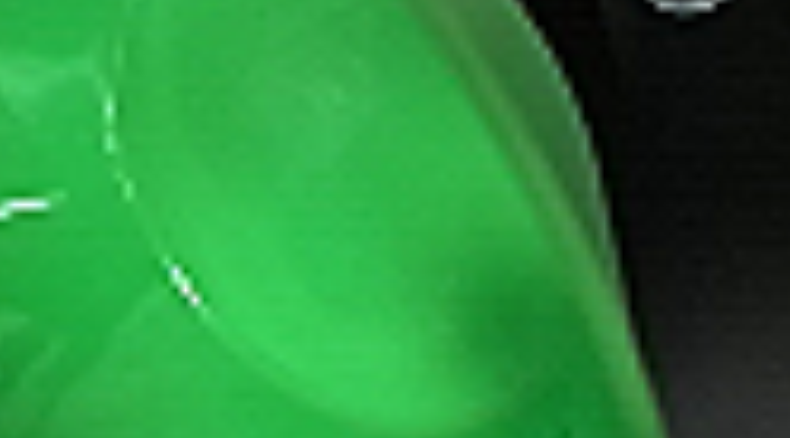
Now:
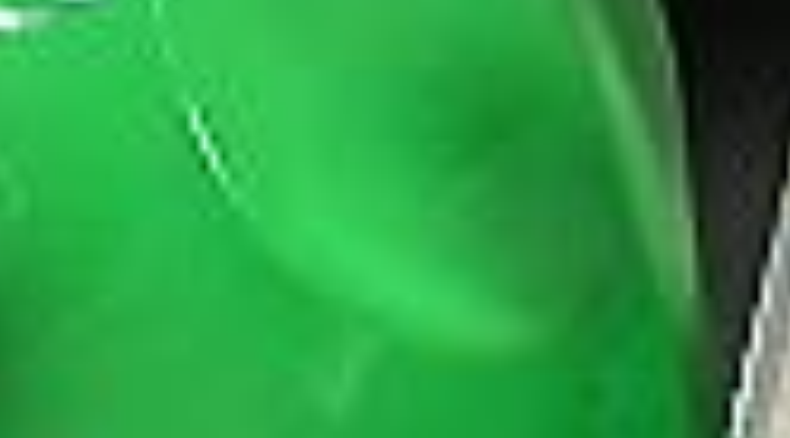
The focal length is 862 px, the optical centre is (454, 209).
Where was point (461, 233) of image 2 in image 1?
out of view
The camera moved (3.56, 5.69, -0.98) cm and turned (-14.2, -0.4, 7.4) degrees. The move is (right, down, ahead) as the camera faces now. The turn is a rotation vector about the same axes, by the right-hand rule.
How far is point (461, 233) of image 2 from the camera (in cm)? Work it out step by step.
Same point in image 1: out of view, so can't triangulate
Estimated depth ≈ 18.1 cm
